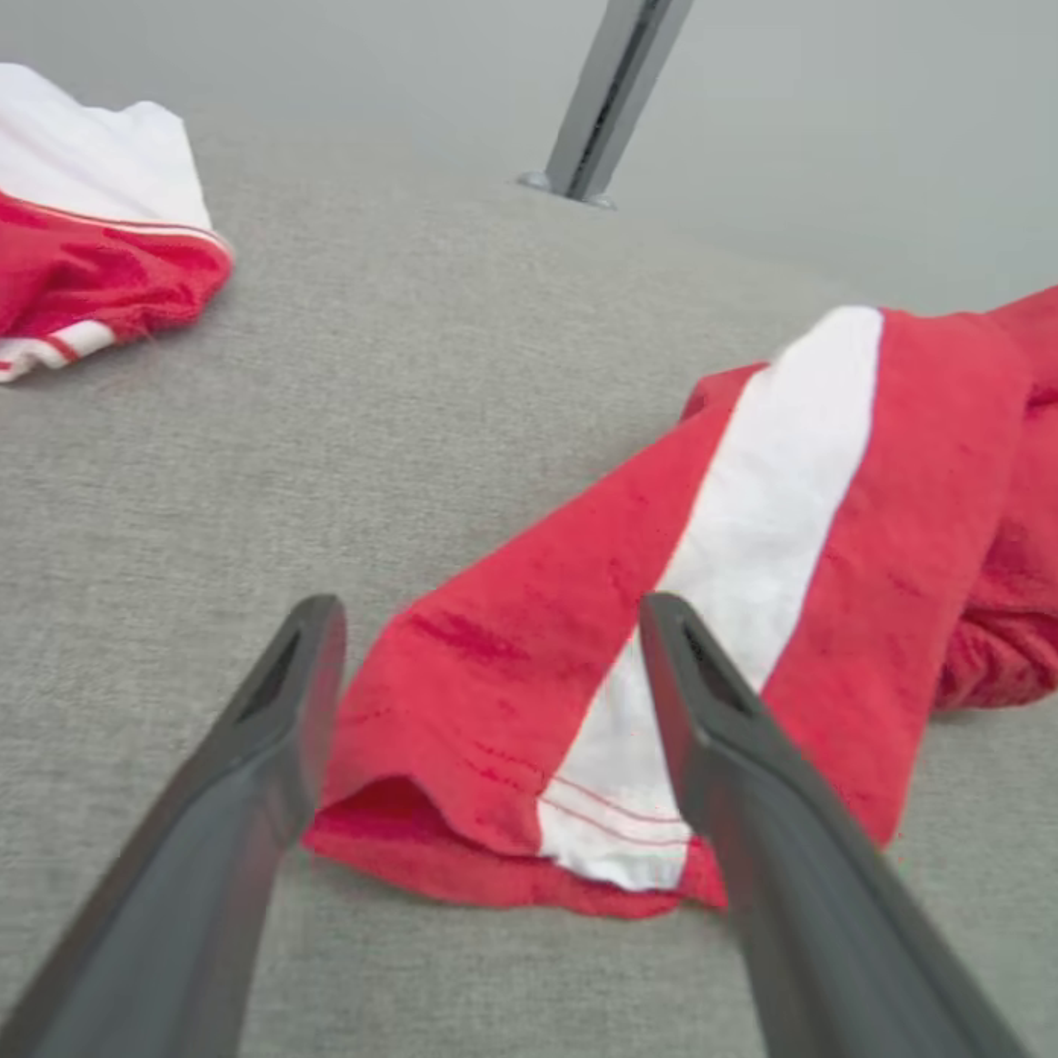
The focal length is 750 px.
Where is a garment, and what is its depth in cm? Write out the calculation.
Pixel: (856, 503)
Opposite edges: (652, 445), (908, 776)
Size in pixels = √((908 - 652)² + (776 - 445)²) = 418 px
Physical size ≈ 9.5 cm
Distance from the camera = focal length × physical size / size in pixels = 750 × 9.5 / 418 = 17.0 cm
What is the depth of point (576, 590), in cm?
15.9
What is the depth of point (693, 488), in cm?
16.7
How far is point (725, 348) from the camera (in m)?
0.340
